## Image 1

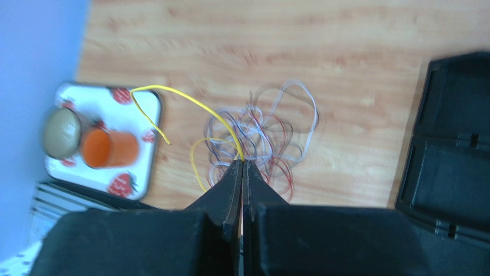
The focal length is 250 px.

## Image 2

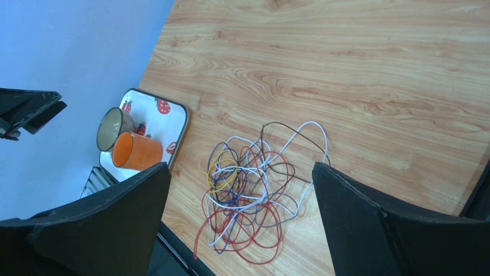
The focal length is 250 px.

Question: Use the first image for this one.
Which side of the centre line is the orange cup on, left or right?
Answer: left

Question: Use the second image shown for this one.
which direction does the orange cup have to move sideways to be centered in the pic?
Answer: right

